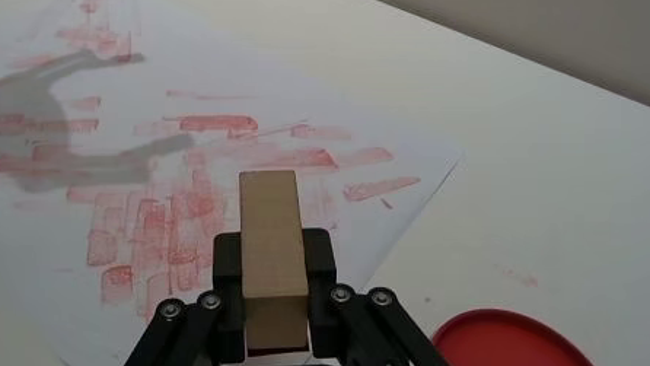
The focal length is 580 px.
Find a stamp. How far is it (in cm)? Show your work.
Location: (271, 251)
Opposite edges: (270, 172), (277, 352)
Size in the image = sqrt((277 - 270)^2 + (352 - 172)^2) = 180 px
Real size ≈ 5.0 cm
Distance = focal length * real size / size in the image = 580 * 5.0 / 180 = 16.1 cm
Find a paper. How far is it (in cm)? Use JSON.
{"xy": [56, 134], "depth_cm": 29.8}
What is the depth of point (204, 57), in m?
0.366
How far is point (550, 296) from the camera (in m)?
0.242
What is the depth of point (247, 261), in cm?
15.4
